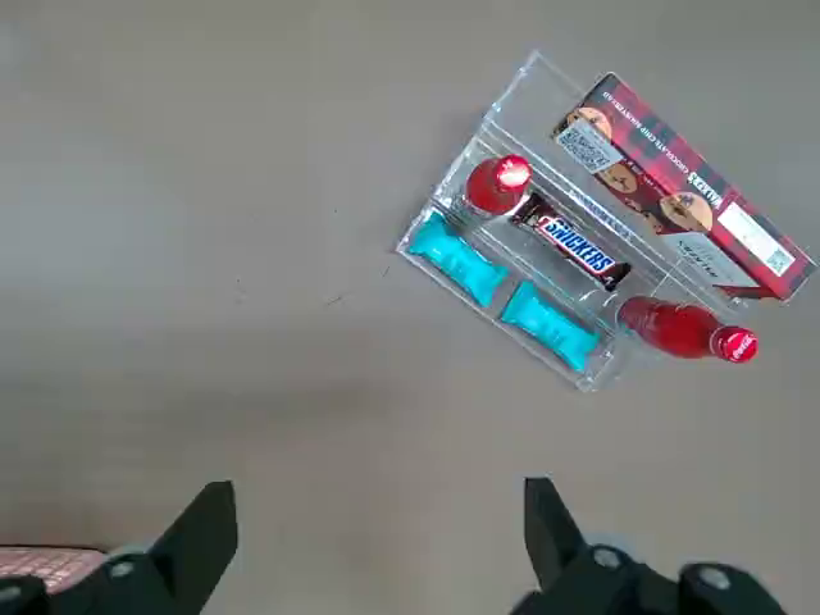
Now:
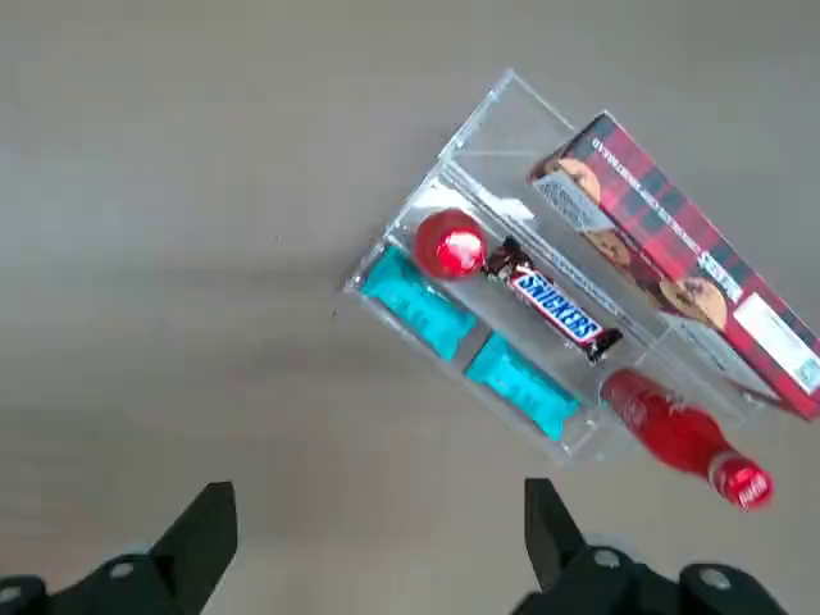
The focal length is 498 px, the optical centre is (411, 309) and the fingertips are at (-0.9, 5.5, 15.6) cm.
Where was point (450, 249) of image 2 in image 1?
[504, 175]
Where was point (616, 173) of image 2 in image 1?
[623, 116]
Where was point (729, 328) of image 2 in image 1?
[715, 230]
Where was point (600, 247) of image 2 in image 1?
[611, 184]
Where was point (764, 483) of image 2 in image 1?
[751, 340]
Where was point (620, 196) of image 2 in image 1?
[626, 133]
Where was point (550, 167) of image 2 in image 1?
[571, 117]
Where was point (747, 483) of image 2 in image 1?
[738, 341]
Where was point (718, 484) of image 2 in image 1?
[715, 348]
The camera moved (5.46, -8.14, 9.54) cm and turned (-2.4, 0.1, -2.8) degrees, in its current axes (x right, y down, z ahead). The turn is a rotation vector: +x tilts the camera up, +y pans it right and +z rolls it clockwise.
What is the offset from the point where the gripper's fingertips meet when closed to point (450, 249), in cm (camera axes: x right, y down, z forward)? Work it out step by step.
Same point in image 1: (504, 175)
Lens distortion: small
Without the rotation = (504, 175) rotated by (2.4, -0.1, 2.8) degrees = (511, 157)
Shift in y = 157 − 249 = -92 px
Pixels from centre = 157 − 309 = -152 px
Depth = (focal length × move down − pixels from centre × move ahead) ÷ shift = (498 × (-8.14) − (-152) × 9.54) ÷ (-92) = (-4053.72 − (-1450.08)) ÷ (-92) = -2603.64 ÷ (-92) = 28.3 cm
Right of the camera = (x − centre x) × depth ÷ focal length = (450 − 411) × 28.3 ÷ 498 = 2.2 cm
Down from the camera = (y − centre y) × depth ÷ focal length = (249 − 309) × 28.3 ÷ 498 = -3.4 cm
From the fingertips = (right, down, depth) − fingertips = (2.2, -3.4, 28.3) − (-0.9, 5.5, 15.6) = (3.1, -8.9, 12.7) cm
Would closing now pinch that exact spot? no
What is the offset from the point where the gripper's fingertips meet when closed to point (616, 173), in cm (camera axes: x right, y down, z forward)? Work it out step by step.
Same point in image 1: (623, 116)
Lens distortion: small
Without the rotation = (623, 116) rotated by (2.4, -0.1, 2.8) degrees = (635, 103)
Shift in y = 103 − 173 = -70 px
Pixels from centre = 103 − 309 = -206 px
Depth = (focal length × move down − pixels from centre × move ahead) ÷ shift = (498 × (-8.14) − (-206) × 9.54) ÷ (-70) = (-4053.72 − (-1965.24)) ÷ (-70) = -2088.48 ÷ (-70) = 29.8 cm
Right of the camera = (x − centre x) × depth ÷ focal length = (616 − 411) × 29.8 ÷ 498 = 12.3 cm
Down from the camera = (y − centre y) × depth ÷ focal length = (173 − 309) × 29.8 ÷ 498 = -8.1 cm
From the fingertips = (right, down, depth) − fingertips = (12.3, -8.1, 29.8) − (-0.9, 5.5, 15.6) = (13.2, -13.6, 14.2) cm
Would closing now pinch that exact spot? no
